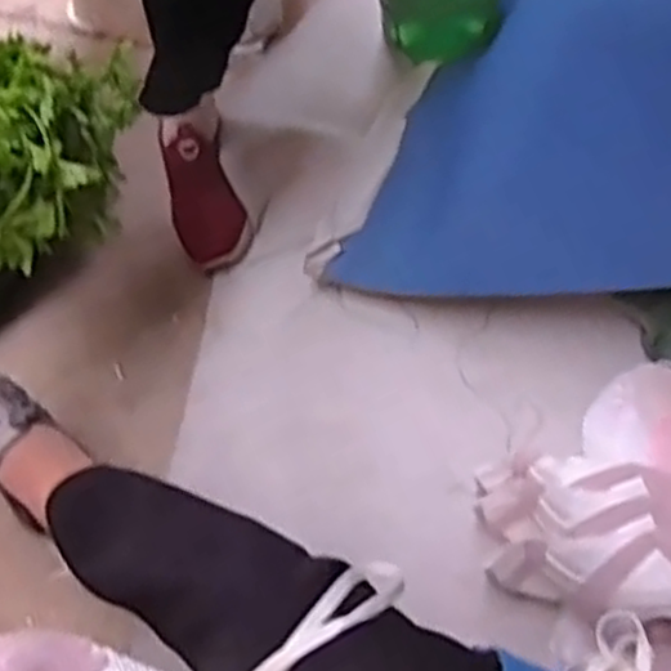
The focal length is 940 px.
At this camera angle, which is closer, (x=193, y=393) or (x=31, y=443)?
(x=31, y=443)

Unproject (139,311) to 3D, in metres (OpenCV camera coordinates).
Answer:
(-0.215, -0.030, 1.043)

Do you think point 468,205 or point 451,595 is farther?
point 468,205

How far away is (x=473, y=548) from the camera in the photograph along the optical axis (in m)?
0.912

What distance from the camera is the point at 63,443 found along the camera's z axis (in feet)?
2.859

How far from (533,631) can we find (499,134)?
1.683 ft

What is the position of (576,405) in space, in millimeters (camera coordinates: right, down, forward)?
(251, 70, 986)

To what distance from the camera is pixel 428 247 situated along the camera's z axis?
3.400 ft

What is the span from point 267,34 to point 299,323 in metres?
0.454

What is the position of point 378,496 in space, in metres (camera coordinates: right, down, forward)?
(0.043, 0.155, 0.955)

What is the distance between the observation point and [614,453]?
0.959 meters

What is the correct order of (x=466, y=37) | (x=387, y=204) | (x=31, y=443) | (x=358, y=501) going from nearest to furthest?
1. (x=31, y=443)
2. (x=358, y=501)
3. (x=387, y=204)
4. (x=466, y=37)

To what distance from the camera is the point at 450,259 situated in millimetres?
1033

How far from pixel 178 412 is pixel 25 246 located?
24.7 cm

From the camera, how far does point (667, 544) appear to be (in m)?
0.733

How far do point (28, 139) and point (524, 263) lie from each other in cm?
52.7

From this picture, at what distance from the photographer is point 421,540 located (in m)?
0.930

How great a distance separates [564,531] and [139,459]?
0.415 metres

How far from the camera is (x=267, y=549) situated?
25.48 inches

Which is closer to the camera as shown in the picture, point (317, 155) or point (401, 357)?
point (401, 357)

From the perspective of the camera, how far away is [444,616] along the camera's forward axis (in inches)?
34.64

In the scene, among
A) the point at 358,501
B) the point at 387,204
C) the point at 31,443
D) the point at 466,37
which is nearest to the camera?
the point at 31,443

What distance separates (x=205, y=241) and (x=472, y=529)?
421 mm
